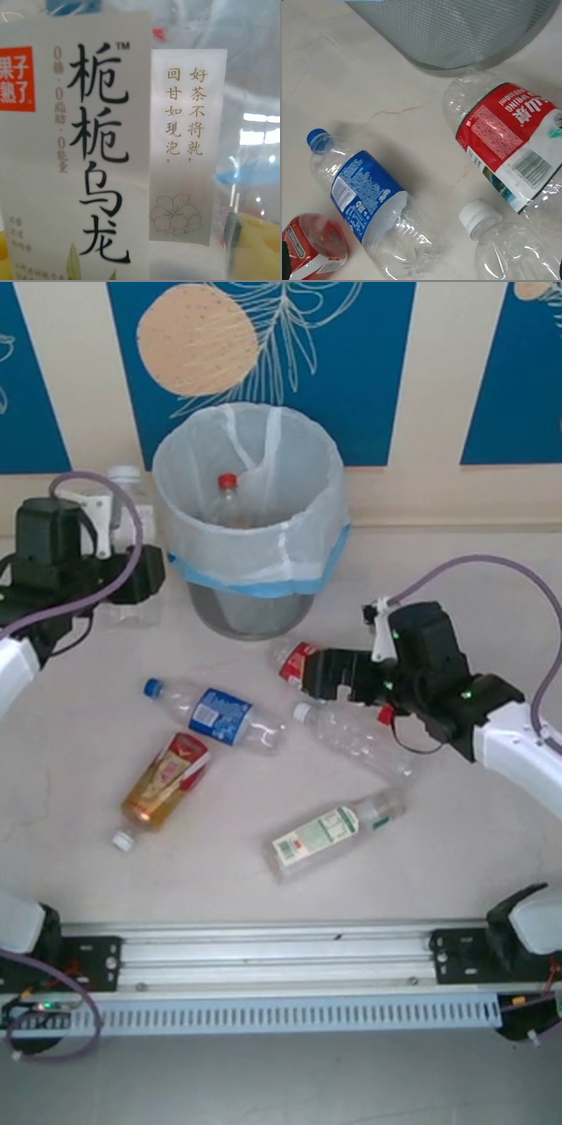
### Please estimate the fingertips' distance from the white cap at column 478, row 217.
5.7 inches

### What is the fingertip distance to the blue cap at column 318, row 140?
11.5 inches

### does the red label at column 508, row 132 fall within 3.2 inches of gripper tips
no

